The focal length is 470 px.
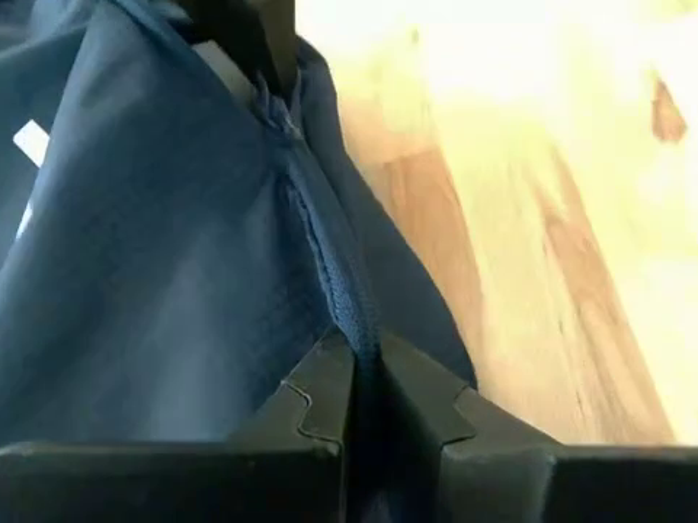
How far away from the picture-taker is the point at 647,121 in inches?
8.01

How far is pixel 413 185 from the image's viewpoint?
0.725 feet

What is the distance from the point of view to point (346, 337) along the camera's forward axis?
9.7cm

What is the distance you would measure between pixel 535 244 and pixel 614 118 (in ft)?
0.216

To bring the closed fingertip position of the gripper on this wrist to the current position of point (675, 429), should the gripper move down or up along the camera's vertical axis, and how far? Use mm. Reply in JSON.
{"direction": "down", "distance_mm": 37}

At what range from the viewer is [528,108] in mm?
219

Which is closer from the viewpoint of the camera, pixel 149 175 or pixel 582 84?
pixel 149 175

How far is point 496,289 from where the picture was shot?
7.73 inches

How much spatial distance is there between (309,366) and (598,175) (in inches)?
6.75

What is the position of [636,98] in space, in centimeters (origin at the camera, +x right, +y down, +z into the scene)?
(12.2, -7.0, 20.8)

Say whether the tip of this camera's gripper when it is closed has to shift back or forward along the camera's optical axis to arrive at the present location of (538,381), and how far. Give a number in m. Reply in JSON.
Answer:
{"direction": "forward", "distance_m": 0.072}

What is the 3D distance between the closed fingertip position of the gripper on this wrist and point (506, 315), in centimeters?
10.2

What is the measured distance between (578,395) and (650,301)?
0.045m

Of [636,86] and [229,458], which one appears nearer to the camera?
[229,458]

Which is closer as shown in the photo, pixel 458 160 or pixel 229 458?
pixel 229 458

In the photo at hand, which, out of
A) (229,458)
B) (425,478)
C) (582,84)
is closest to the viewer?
(229,458)

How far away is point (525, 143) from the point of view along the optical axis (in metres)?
0.214

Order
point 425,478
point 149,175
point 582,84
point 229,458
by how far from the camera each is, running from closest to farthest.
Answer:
point 229,458, point 425,478, point 149,175, point 582,84

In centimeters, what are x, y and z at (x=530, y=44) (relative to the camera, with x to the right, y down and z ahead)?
(8.6, -10.4, 23.0)

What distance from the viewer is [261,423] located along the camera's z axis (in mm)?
61

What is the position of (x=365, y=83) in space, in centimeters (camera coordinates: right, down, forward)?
(0.8, -9.3, 24.7)

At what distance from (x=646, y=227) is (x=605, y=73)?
75mm

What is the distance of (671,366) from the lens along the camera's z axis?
0.566 feet

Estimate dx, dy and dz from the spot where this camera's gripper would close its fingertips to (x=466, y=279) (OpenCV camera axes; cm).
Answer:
(4.6, -1.3, 9.1)

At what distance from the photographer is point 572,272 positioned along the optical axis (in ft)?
0.627

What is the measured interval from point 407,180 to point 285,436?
0.178m

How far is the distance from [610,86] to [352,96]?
11.7 centimetres
